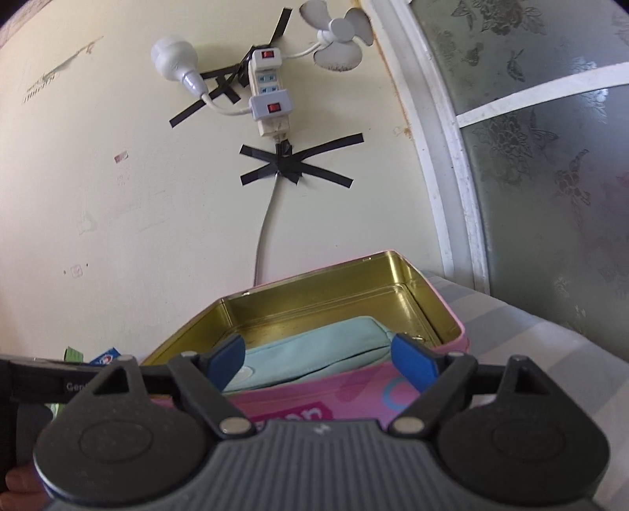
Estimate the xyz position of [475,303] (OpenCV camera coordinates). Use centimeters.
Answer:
(18.8, 3.9, 32.2)

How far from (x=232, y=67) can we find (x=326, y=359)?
0.53 m

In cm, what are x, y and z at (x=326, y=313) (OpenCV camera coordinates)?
(0.7, 6.5, 45.1)

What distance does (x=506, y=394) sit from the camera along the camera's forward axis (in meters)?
0.06

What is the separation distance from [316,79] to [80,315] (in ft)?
2.28

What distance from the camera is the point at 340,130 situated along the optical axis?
49.3cm

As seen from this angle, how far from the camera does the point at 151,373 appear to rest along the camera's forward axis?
7.8 centimetres

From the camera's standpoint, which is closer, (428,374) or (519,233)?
(428,374)

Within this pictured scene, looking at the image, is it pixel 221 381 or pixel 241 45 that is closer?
pixel 221 381

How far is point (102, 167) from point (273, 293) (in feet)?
1.43

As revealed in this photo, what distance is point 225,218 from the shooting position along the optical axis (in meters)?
0.49

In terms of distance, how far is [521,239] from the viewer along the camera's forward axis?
1.288 feet

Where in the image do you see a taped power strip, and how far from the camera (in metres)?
[271, 98], 0.402 metres

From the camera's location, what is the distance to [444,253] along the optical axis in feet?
1.83

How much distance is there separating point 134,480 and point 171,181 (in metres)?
0.53

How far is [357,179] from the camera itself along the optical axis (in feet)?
1.69

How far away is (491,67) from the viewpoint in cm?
29.2

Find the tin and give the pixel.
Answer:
(433, 307)

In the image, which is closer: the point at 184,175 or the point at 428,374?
the point at 428,374
